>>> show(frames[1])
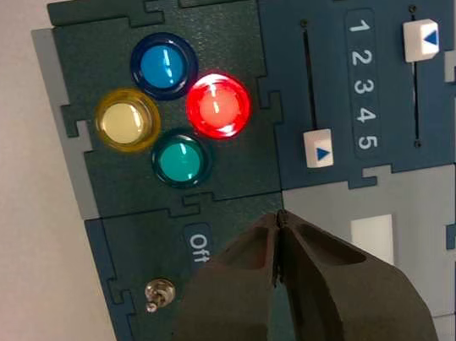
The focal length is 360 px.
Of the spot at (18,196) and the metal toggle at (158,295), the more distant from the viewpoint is the spot at (18,196).
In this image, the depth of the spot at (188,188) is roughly 0.199 metres.
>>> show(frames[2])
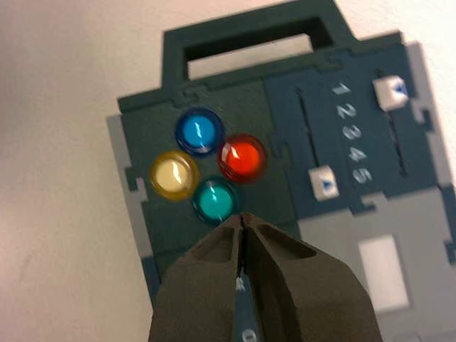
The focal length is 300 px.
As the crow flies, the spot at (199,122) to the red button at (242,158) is 0.036 metres.
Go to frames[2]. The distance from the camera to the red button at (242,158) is 0.199 metres.
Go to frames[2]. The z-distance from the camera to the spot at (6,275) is 0.297 metres.
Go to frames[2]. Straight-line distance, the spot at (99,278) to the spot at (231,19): 0.262 metres.
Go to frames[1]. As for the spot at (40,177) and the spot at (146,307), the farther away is the spot at (40,177).
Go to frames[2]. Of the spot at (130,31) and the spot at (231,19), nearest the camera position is the spot at (231,19).
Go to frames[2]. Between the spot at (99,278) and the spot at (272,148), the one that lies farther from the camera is the spot at (99,278).
